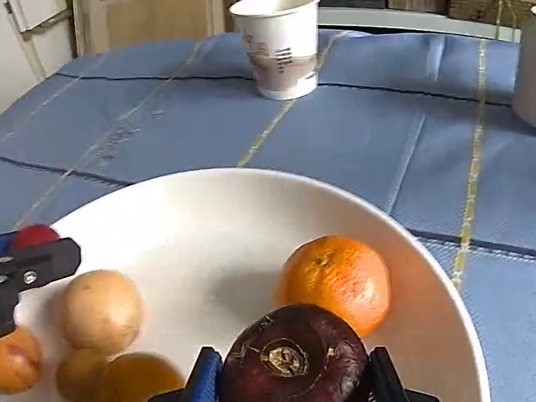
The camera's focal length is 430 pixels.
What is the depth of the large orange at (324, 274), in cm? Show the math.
Actual size ≈ 4.4 cm
Endpoints: (288, 259), (390, 301)
Apparent size = sqrt((390 - 288)^2 + (301 - 259)^2) = 110 px
Depth = focal length * actual size / apparent size = 430 * 4.4 / 110 = 17.2 cm
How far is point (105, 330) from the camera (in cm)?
18.1
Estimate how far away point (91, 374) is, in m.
0.165
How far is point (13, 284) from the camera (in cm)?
12.2
